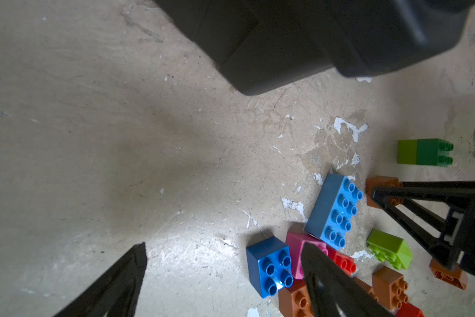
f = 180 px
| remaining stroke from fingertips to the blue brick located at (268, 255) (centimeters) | 3.3 |
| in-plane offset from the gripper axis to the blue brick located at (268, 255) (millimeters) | 34 right, 47 down |
